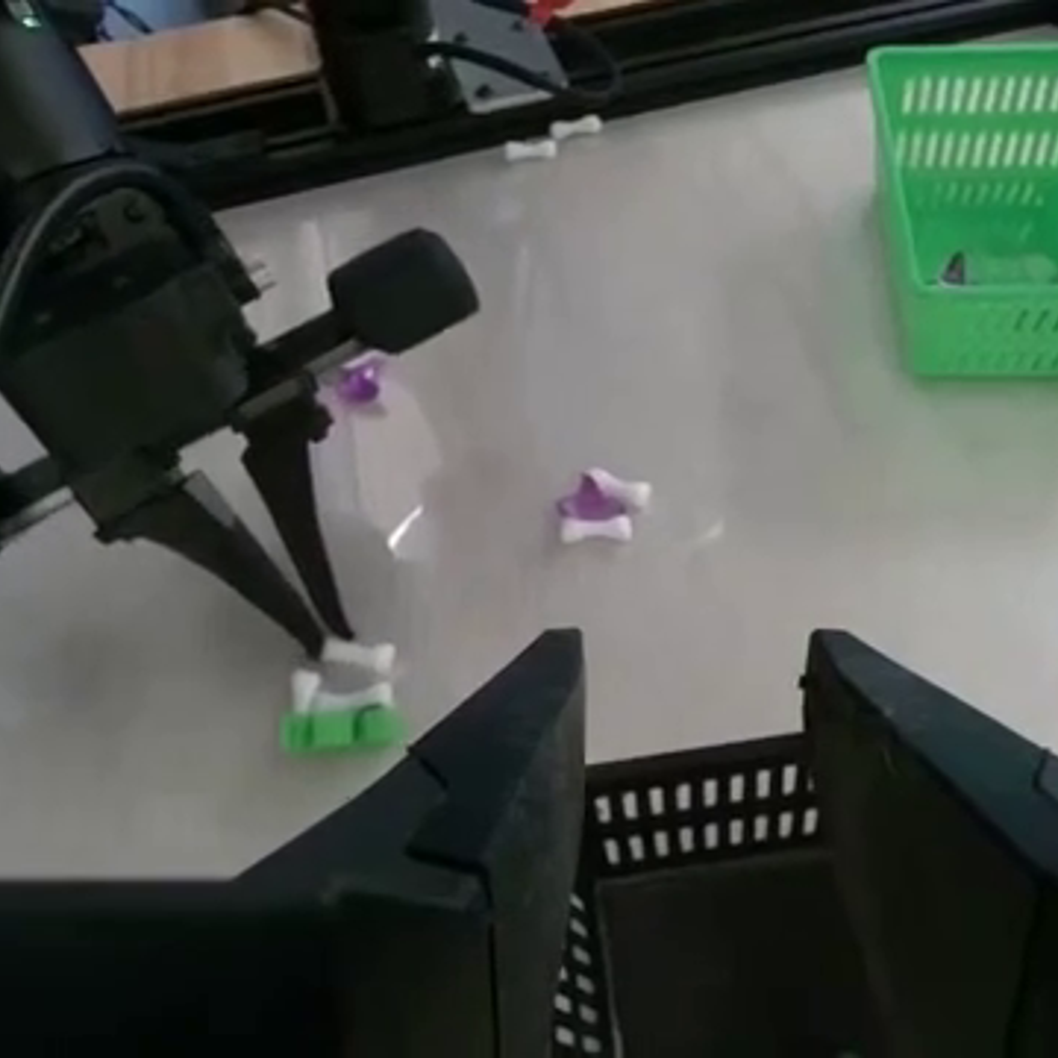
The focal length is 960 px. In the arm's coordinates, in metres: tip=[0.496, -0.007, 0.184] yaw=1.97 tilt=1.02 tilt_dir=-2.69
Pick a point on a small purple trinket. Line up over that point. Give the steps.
Small purple trinket: at (589, 504)
Where the gripper would land: (726, 1007)
Gap right in the picture ≈ -0.038 m
Gap up in the picture ≈ 0.162 m
Picture right, in the arm's axes = (cos(yaw), sin(yaw)) = (cos(1.97), sin(1.97)) = (-0.389, 0.921)
Picture up, in the arm's axes = (-sin(yaw), cos(yaw)) = (-0.921, -0.389)
Move = gap right * picture right + gap up * picture up = -0.038 * (-0.389, 0.921) + 0.162 * (-0.921, -0.389) = (-0.134, -0.098) m
Goal = tip + move = (0.496, -0.007) + (-0.134, -0.098) = (0.362, -0.105) m
Distance to move = sqrt((-0.134)^2 + (-0.098)^2) = 0.166 m
Lined up already (within 0.02 m)? 0.166 >= 0.02, so no
